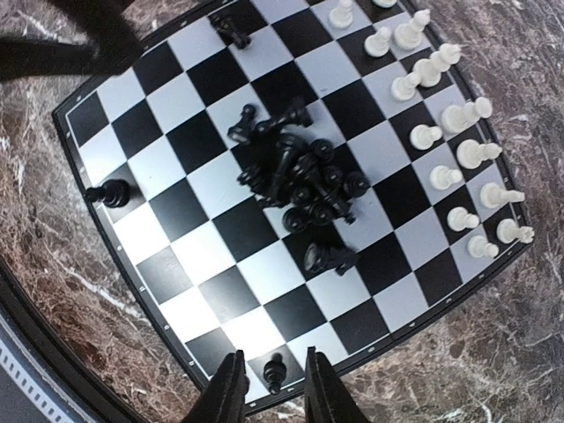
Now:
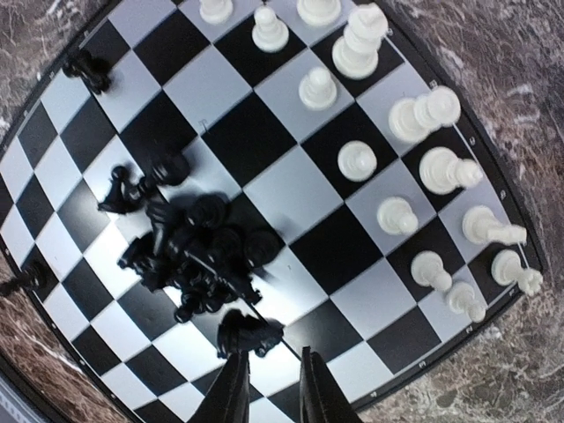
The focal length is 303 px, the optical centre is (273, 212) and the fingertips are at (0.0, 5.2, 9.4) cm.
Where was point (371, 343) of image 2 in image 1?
[417, 273]
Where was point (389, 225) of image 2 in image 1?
[440, 181]
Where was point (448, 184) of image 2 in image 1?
[476, 161]
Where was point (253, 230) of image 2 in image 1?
[351, 171]
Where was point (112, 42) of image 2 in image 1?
[252, 14]
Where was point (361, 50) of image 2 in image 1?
[439, 69]
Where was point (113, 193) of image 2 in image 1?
[243, 122]
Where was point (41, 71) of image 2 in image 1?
[159, 21]
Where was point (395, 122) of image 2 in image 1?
[446, 117]
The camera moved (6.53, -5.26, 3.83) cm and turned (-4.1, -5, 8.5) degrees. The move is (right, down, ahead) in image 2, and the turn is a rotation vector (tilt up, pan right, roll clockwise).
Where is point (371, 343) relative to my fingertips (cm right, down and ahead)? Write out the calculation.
Match in image 1: (417, 273)
Lens distortion: large, but it has little effect on this depth
Without the rotation = (417, 273) rotated by (4.1, 5, -8.5) degrees = (456, 228)
Parallax in y = 228 - 343 = -115 px
Pixels from centre = 228 - 212 = 16 px
Depth = (focal length * move down - pixels from centre * move ahead) / parallax = (303 * (-5.26) - 16 * 3.83) / (-115) = (-1593.78 - 61.28) / (-115) = -1655.06 / (-115) = 14.4 cm
Right of the camera ≈ 5.1 cm
Down from the camera ≈ 6.9 cm
Offset = (right, down, depth) - fingertips = (5.1, 6.9, 14.4) - (0.0, 5.2, 9.4) = (5.1, 1.7, 5.0) cm
Between the fingers? no
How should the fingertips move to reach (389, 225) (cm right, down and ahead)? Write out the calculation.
Match in image 1: (440, 181)
Lens distortion: too large to triangulate
Depth ≈ 12.0 cm
Right of the camera ≈ 4.9 cm
Down from the camera ≈ 0.5 cm
Offset = (right, down, depth) - fingertips = (4.9, 0.5, 12.0) - (0.0, 5.2, 9.4) = (4.9, -4.7, 2.6) cm
Between the fingers? no
